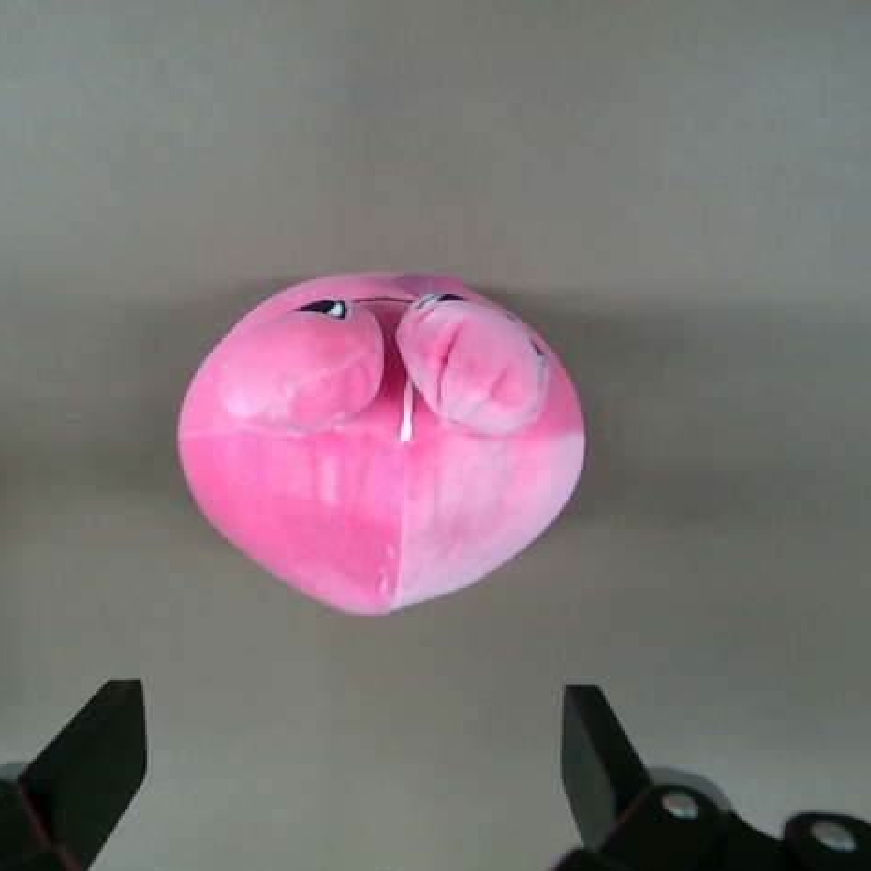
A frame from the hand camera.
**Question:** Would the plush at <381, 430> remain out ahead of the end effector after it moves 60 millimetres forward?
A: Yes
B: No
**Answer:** A

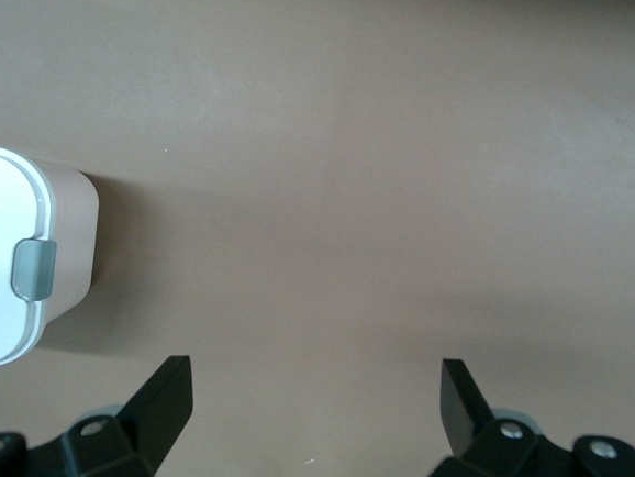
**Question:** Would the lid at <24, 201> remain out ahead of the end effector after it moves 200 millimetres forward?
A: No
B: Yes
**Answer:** B

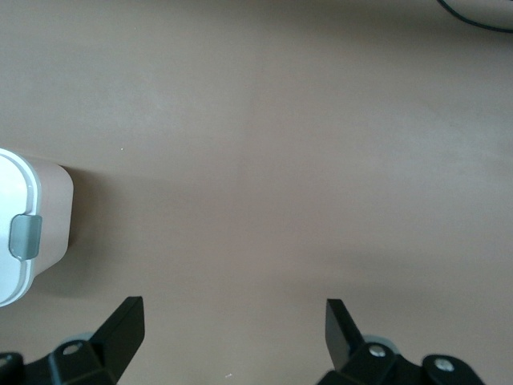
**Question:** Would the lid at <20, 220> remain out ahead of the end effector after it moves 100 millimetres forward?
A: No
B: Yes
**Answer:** B

